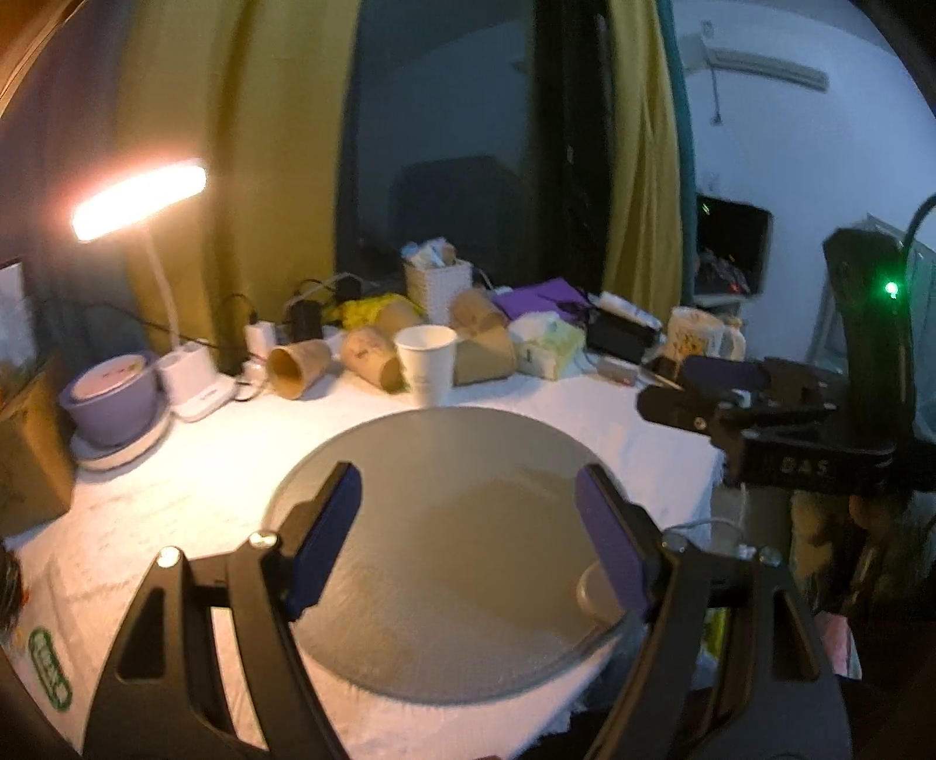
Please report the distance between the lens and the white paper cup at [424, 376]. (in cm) 40.1cm
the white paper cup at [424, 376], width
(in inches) 2.4in
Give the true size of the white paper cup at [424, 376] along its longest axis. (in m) 0.099m
